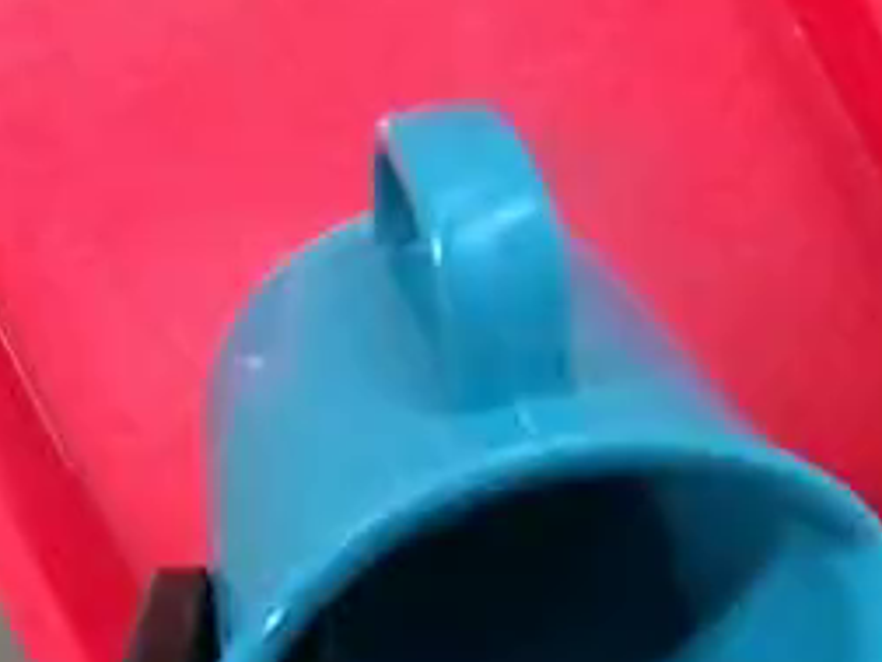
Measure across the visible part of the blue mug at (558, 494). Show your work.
Physical size ≈ 6.0 cm
Edge pixels: (213, 525), (816, 471)
Apparent size = √((816 - 213)² + (525 - 471)²) = 605 px
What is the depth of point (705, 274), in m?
0.34
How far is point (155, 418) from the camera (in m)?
0.36
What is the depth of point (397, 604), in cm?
19.3
